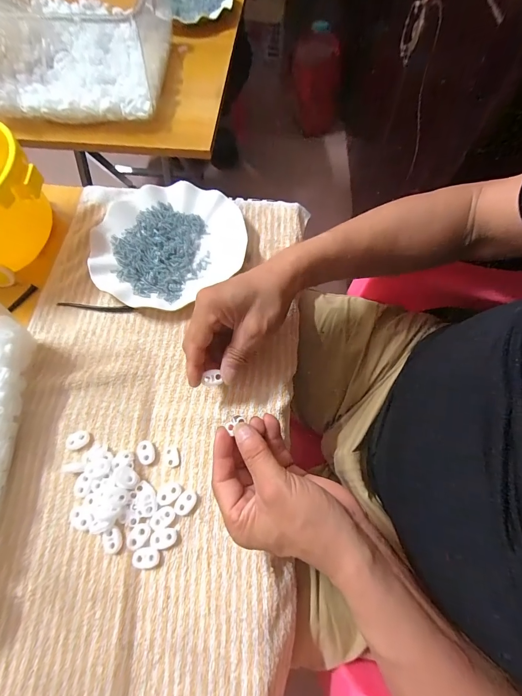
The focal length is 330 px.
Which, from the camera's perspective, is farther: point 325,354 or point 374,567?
point 325,354

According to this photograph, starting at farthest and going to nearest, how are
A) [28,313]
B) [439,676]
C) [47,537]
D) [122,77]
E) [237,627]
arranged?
[122,77], [28,313], [47,537], [237,627], [439,676]

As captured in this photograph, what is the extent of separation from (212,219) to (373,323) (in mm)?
242

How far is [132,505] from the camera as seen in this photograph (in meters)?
0.30

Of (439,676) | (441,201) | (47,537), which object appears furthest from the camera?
(441,201)

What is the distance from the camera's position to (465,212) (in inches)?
13.28

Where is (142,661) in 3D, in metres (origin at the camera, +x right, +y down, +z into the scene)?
(-0.093, 0.247, 0.260)

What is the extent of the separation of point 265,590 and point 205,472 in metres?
0.11

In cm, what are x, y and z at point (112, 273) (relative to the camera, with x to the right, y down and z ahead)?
(-17.4, -8.7, 38.8)

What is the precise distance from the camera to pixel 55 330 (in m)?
0.38

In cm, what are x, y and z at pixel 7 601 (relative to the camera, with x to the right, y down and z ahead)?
(-21.1, 21.2, 27.5)

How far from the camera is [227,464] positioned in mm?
271

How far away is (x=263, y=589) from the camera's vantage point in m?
0.28

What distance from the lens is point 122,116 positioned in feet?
1.66

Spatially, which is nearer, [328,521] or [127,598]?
[328,521]

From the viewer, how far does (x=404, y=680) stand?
0.21 metres

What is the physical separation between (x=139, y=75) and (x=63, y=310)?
408mm

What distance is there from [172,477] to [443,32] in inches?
31.35

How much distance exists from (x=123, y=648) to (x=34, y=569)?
101 mm

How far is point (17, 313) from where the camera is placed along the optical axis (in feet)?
1.27

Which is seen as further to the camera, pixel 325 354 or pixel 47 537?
pixel 325 354

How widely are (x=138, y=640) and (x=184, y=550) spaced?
2.76 inches

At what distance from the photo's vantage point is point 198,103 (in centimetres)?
55.9
